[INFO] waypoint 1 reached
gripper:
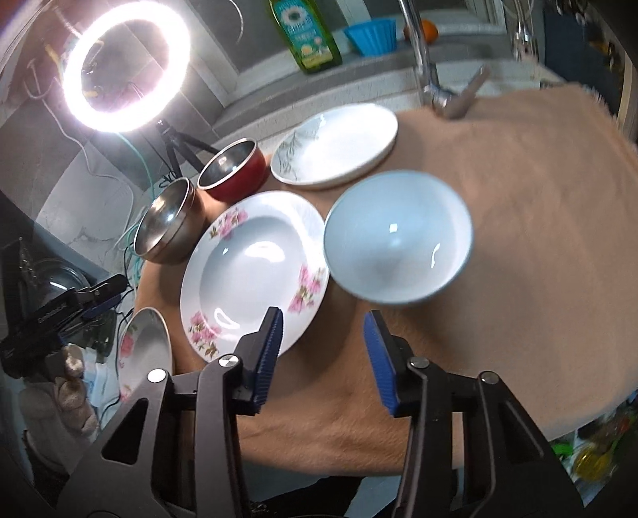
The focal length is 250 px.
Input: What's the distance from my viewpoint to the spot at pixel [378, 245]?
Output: 8.1 inches.
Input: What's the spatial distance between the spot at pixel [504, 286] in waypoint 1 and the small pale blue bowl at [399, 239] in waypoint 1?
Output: 4.1 inches.
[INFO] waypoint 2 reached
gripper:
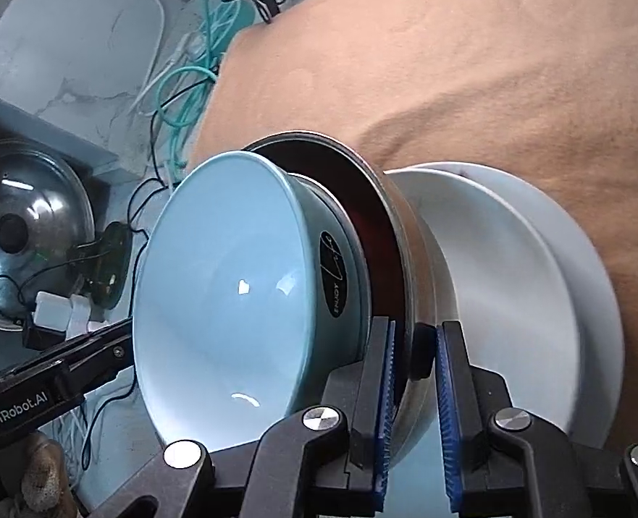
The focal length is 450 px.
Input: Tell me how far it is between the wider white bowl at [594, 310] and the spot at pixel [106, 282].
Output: 24.8 inches.
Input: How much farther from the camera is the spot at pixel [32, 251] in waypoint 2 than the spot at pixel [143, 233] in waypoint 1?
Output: 11.0 inches.
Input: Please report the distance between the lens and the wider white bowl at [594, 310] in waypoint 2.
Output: 6.2 inches.
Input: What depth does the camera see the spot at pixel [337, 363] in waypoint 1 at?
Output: 7.5 inches.
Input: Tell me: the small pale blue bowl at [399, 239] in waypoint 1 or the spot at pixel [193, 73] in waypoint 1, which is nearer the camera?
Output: The small pale blue bowl at [399, 239] in waypoint 1.
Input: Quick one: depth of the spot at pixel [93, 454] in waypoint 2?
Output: 22.7 inches.
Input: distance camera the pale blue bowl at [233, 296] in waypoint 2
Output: 6.8 inches.
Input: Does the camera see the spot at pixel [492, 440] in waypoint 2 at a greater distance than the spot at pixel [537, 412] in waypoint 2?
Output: No.
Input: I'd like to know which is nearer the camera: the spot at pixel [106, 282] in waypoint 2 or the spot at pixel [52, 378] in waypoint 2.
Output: The spot at pixel [52, 378] in waypoint 2.
